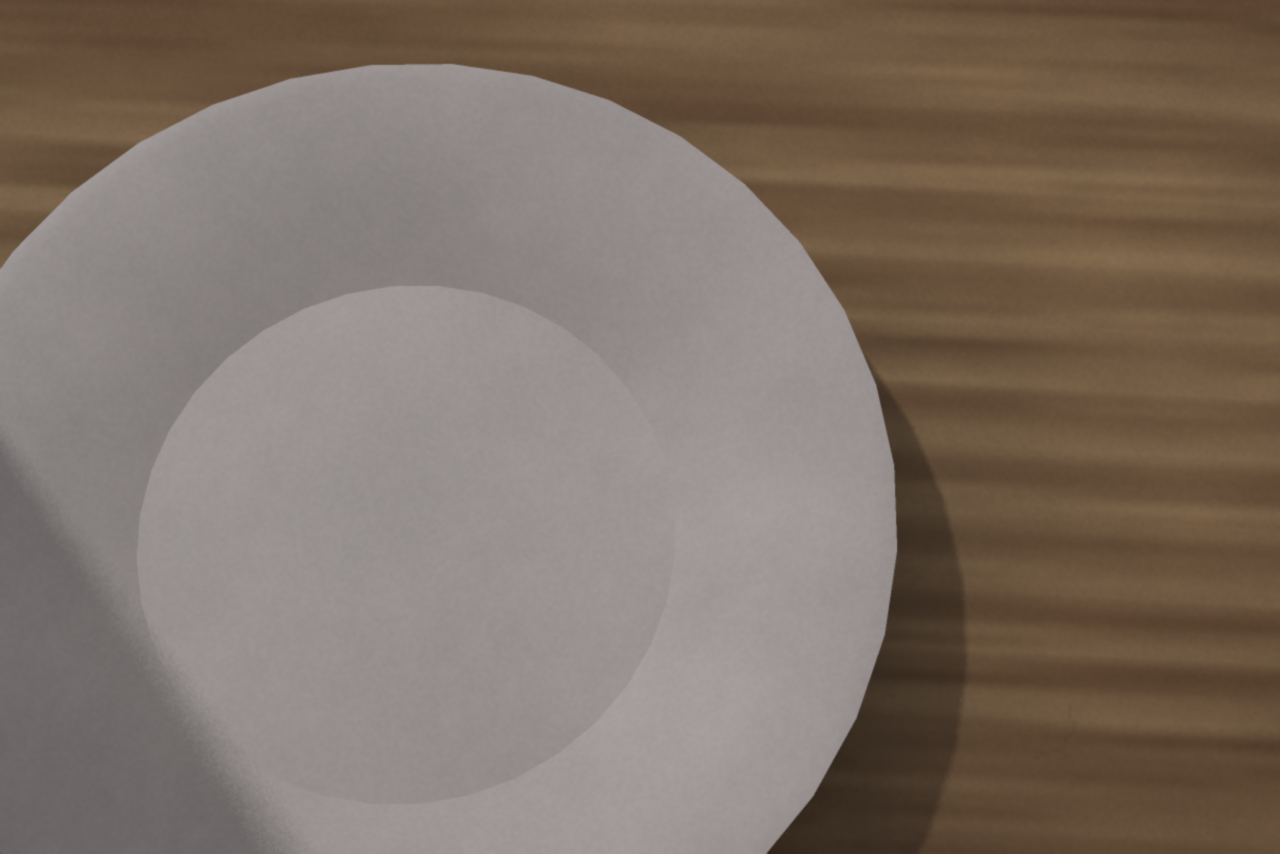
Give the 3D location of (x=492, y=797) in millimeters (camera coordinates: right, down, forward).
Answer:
(-21, 52, 330)

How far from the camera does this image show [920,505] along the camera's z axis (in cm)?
34.7

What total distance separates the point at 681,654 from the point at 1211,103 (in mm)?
123

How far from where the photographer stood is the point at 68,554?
1.112ft

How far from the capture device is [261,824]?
0.326 m

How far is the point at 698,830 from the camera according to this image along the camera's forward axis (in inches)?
12.53

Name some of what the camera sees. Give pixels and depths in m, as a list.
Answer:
- plate [428,488]: 0.346 m

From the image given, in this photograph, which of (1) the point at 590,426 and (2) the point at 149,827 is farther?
(1) the point at 590,426

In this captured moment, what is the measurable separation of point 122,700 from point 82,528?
27 millimetres

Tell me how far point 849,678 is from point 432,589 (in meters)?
0.063

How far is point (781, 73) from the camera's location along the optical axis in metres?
0.371

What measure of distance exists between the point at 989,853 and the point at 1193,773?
3.2cm

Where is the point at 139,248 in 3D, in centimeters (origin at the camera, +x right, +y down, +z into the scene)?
(-7.5, -2.7, 35.0)

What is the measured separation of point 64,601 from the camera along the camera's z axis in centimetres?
33.6

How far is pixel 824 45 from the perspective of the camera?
14.66 inches

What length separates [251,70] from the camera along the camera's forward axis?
374 mm

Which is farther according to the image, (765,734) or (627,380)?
(627,380)

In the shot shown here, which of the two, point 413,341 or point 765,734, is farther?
point 413,341
